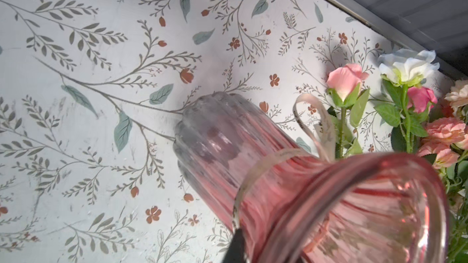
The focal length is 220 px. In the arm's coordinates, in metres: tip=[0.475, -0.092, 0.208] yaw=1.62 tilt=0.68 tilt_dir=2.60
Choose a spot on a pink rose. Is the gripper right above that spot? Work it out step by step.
Pink rose: pixel (420, 95)
Going straight down, the gripper lands at: (193, 171)
Error right in the picture ≈ 0.378 m
Error up in the picture ≈ 0.103 m
Picture right, in the arm's axes = (cos(yaw), sin(yaw)) = (cos(1.62), sin(1.62)) = (-0.049, 0.999)
Picture up, in the arm's axes = (-sin(yaw), cos(yaw)) = (-0.999, -0.049)
Move = error right × picture right + error up × picture up = 0.378 × (-0.049, 0.999) + 0.103 × (-0.999, -0.049) = (-0.121, 0.373) m
Target = tip + move = (0.475, -0.092) + (-0.121, 0.373) = (0.354, 0.281) m
Distance to move = √((-0.121)² + 0.373²) = 0.392 m
Lined up (within 0.02 m)? 0.392 ≥ 0.02, so no
